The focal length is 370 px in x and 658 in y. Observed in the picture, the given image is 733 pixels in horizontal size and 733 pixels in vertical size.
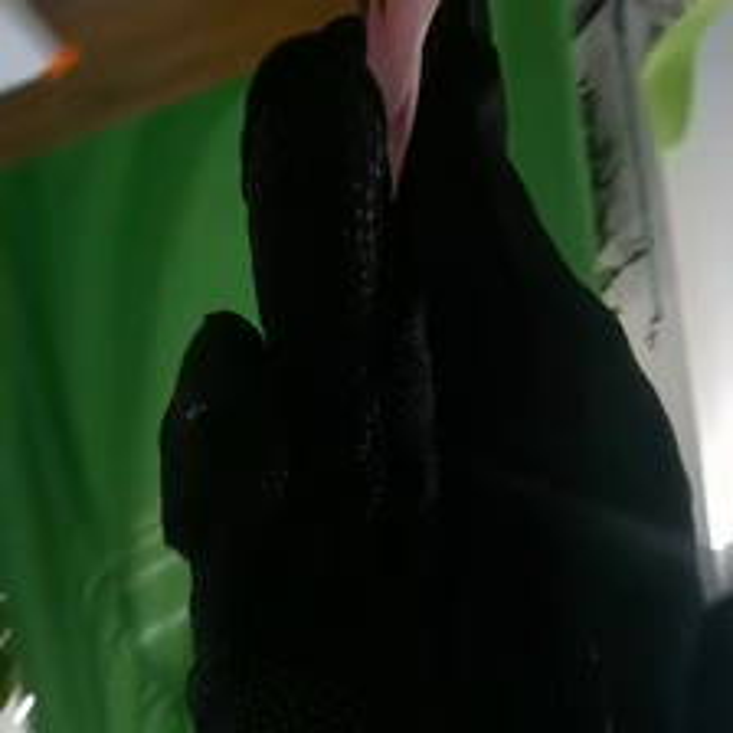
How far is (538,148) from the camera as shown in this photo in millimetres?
1148

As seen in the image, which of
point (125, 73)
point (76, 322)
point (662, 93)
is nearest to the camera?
point (125, 73)

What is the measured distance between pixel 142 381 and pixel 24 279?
1.169ft

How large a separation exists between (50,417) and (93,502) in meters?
0.187

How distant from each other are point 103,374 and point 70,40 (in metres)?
1.082

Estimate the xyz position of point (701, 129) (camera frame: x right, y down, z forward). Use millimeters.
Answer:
(2118, -844, 2344)

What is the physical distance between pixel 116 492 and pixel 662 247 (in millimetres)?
3158

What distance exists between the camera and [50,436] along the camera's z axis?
1.106m

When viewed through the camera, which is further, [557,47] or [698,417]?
[698,417]

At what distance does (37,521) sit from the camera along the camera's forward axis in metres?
1.085

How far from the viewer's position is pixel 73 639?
43.89 inches

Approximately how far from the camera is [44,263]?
3.487 feet

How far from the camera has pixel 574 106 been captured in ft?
3.865

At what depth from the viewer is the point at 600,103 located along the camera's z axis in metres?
2.557

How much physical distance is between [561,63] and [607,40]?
5.733ft

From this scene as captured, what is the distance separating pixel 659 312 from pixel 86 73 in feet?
10.482

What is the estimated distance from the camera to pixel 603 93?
2528 millimetres

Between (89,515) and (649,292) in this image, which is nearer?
(89,515)

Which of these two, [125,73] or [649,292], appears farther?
[649,292]

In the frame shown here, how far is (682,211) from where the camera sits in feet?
8.148

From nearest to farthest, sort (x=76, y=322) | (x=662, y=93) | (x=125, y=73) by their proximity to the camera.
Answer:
(x=125, y=73) < (x=76, y=322) < (x=662, y=93)

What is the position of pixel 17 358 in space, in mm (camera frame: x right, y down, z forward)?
(-1042, -10, 1086)

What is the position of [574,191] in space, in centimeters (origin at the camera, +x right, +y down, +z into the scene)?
(65.4, -31.1, 117.6)
